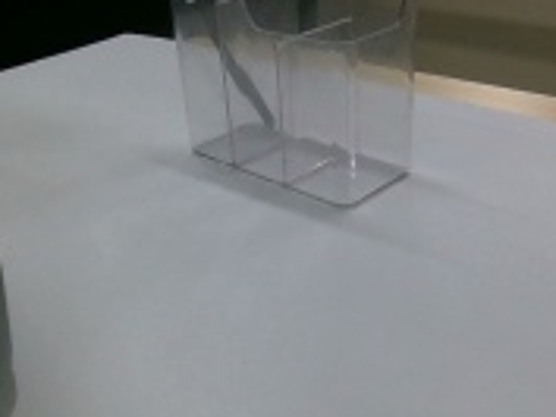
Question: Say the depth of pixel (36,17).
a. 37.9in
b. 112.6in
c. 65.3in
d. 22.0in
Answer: a. 37.9in

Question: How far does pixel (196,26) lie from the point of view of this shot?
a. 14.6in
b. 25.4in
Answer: a. 14.6in

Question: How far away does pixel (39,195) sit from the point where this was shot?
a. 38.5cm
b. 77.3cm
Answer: a. 38.5cm

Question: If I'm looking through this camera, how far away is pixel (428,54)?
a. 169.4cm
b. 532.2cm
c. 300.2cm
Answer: a. 169.4cm

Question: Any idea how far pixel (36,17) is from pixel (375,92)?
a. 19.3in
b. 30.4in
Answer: b. 30.4in

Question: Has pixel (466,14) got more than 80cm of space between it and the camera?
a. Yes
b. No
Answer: a. Yes

